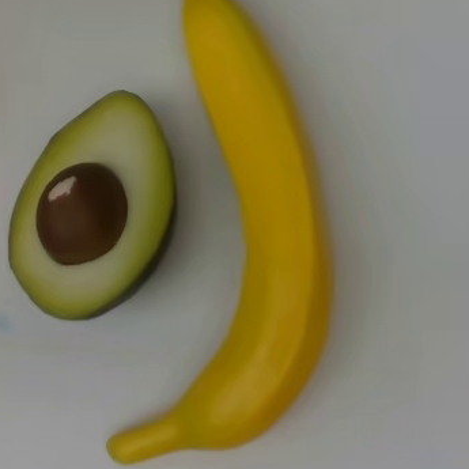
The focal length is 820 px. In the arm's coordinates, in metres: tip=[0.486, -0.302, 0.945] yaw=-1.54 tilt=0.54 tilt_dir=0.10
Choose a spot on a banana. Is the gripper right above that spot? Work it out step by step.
Banana: at (267, 237)
Going straight down, the gripper lands at: (277, 383)
Gap right in the image ≈ -0.003 m
Gap up in the image ≈ 0.054 m
Image right, in the arm's axes = (cos(yaw), sin(yaw)) = (cos(-1.54), sin(-1.54)) = (0.031, -1.000)
Image up, in the arm's axes = (-sin(yaw), cos(yaw)) = (1.000, 0.031)
Move = gap right · image right + gap up · image up = -0.003 · (0.031, -1.000) + 0.054 · (1.000, 0.031) = (0.054, 0.005) m
Goal = tip + move = (0.486, -0.302) + (0.054, 0.005) = (0.540, -0.297) m
Length of the move = √(0.054² + 0.005²) = 0.054 m
Lined up (within 0.02 m)? 0.054 ≥ 0.02, so no
